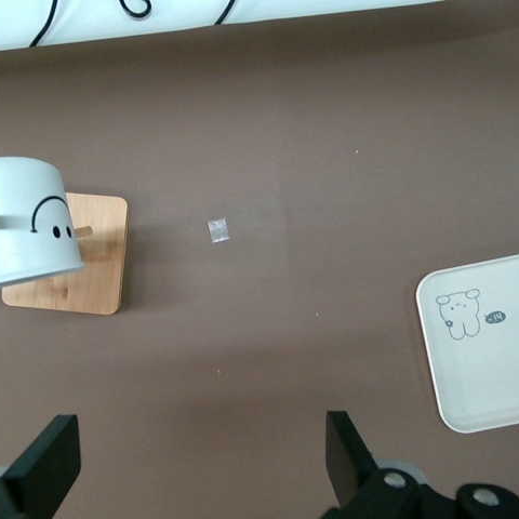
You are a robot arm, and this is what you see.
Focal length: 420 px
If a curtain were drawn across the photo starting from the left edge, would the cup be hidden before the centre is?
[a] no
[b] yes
b
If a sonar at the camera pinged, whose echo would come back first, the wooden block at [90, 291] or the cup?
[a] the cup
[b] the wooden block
a
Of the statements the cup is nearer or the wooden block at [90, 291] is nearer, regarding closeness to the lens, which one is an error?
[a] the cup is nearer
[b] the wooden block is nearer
b
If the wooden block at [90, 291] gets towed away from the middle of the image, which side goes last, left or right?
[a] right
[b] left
a
